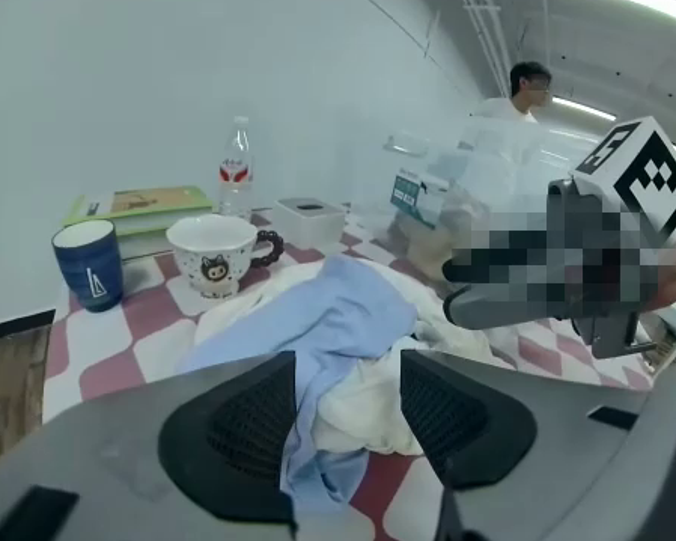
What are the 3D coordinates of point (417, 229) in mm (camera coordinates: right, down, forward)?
(155, -77, 420)

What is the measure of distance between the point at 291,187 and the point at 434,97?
6.776 feet

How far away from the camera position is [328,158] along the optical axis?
1563mm

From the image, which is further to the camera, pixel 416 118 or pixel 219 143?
pixel 416 118

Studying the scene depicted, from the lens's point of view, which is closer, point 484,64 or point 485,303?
point 485,303

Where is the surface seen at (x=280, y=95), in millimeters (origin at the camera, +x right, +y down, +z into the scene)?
(-347, -1003, 1075)

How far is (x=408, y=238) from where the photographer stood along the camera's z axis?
1.481 ft

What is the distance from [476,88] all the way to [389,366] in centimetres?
442.1

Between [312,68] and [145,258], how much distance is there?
1.464 m

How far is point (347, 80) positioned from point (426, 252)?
5.164ft

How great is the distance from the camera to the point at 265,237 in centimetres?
29.8

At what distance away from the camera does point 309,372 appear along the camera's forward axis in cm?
15.5

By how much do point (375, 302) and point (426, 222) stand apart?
0.868 ft

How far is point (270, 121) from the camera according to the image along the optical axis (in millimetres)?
1127

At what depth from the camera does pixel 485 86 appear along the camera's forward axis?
9.157 feet

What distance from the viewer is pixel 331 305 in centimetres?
19.4

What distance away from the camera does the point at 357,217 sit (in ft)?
2.247

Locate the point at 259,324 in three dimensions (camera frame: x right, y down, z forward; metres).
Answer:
(-0.067, 0.047, 0.190)

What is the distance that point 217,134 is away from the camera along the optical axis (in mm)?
981

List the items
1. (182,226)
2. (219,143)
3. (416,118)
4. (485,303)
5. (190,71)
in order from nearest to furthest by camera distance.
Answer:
(485,303)
(182,226)
(190,71)
(219,143)
(416,118)

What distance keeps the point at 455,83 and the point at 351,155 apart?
6.917 ft

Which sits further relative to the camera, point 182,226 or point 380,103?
point 380,103

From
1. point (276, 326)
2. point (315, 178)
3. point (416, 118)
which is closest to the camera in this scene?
point (276, 326)
